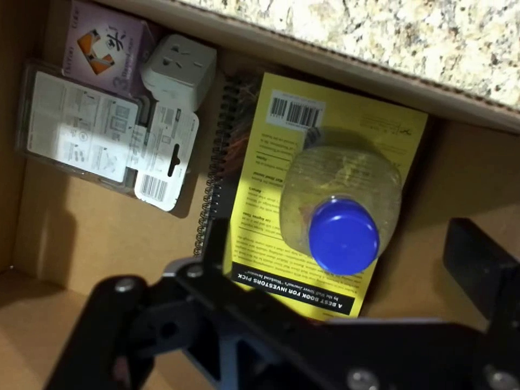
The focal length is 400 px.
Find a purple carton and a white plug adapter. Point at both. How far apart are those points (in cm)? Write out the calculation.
Purple carton: at (111, 38), depth ≈ 32.2 cm
White plug adapter: at (179, 69), depth ≈ 33.3 cm
Gap across the image ≈ 5.7 cm
Depth gap = 33.3 - 32.2 = 1.1 cm
Total distance = √(gap across the image² + depth gap²) = √(5.7² + 1.1²) = 5.8 cm
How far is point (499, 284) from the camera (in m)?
0.125
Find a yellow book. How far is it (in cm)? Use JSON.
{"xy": [299, 104], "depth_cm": 33.6}
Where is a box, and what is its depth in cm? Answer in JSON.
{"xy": [27, 232], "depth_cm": 43.8}
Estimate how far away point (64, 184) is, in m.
0.417
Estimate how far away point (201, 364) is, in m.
0.110
